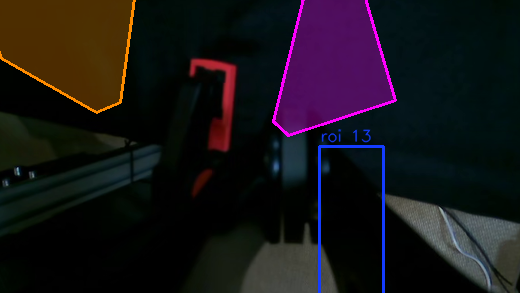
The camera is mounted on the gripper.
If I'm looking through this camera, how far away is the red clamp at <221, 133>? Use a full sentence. From where the picture was taken, the red clamp at <221, 133> is about 20.8 centimeters away.
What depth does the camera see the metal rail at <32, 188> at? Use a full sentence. The metal rail at <32, 188> has a depth from the camera of 51.1 centimeters.
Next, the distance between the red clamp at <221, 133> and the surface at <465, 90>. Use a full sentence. distance from the red clamp at <221, 133> to the surface at <465, 90> is roughly 14.2 centimeters
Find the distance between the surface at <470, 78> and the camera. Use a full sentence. The camera's distance to the surface at <470, 78> comes out to 13.7 centimeters.
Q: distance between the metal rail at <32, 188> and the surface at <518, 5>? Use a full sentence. The distance from the metal rail at <32, 188> to the surface at <518, 5> is 61.2 centimeters.
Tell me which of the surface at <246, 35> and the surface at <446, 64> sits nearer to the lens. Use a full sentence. Measured from the camera, the closer of the surface at <246, 35> and the surface at <446, 64> is the surface at <446, 64>.
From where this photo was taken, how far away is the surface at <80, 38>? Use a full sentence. In camera coordinates, the surface at <80, 38> has a depth of 26.7 centimeters.
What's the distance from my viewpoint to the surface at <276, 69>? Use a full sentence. As far as I can tell, the surface at <276, 69> is 18.6 centimeters from the camera.
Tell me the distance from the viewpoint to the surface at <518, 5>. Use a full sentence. Along the camera's viewing axis, the surface at <518, 5> is 12.2 centimeters out.
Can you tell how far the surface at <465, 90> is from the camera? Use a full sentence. Seen from the camera, the surface at <465, 90> lies at a depth of 13.8 centimeters.
